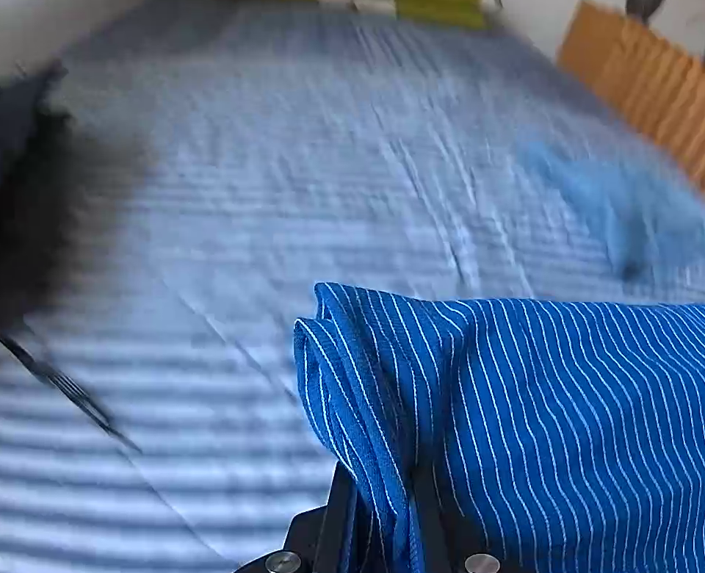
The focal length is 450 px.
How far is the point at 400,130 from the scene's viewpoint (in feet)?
1.865

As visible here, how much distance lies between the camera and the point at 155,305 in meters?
0.311

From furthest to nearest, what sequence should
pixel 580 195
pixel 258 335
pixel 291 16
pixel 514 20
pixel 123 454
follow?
pixel 514 20 → pixel 291 16 → pixel 580 195 → pixel 258 335 → pixel 123 454

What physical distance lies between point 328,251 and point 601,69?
4.048 ft

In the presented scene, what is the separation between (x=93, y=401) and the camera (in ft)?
0.812

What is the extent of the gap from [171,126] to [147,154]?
0.228 ft

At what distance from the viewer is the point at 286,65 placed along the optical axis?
2.283 feet

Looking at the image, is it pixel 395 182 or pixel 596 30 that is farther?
pixel 596 30

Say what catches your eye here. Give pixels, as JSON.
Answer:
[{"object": "folded blue pinstriped garment", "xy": [585, 436]}]

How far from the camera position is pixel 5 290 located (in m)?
0.291

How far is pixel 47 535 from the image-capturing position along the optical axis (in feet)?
0.595

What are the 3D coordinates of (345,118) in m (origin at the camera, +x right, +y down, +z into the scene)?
(-0.011, -0.223, 0.567)

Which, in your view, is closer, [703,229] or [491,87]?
[703,229]

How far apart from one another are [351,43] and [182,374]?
2.678 feet

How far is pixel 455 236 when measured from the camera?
0.425m

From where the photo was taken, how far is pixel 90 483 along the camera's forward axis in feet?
0.692

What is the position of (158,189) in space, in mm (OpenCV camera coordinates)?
(-190, -100, 406)

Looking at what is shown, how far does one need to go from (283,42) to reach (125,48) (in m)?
0.321
